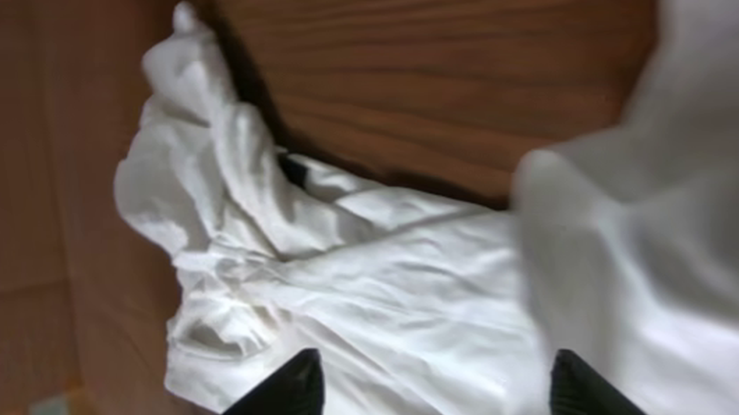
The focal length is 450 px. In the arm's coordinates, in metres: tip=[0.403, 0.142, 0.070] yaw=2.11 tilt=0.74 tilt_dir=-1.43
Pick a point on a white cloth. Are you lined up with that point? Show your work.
White cloth: pixel (350, 266)
Going straight down, the gripper lands at: (582, 298)
Offset right in the image: about -0.102 m
Offset up in the image: about -0.004 m
Image right, in the arm's axes = (cos(yaw), sin(yaw)) = (cos(2.11), sin(2.11)) = (-0.513, 0.858)
Image up, in the arm's axes = (-sin(yaw), cos(yaw)) = (-0.858, -0.513)
Move = offset right * image right + offset up * image up = -0.102 * (-0.513, 0.858) + (-0.004) * (-0.858, -0.513) = (0.056, -0.085) m
New position = tip + move = (0.403, 0.142) + (0.056, -0.085) = (0.459, 0.057) m
Distance to move = sqrt(0.056^2 + (-0.085)^2) = 0.102 m
Lined up (within 0.02 m)? 0.102 >= 0.02, so no
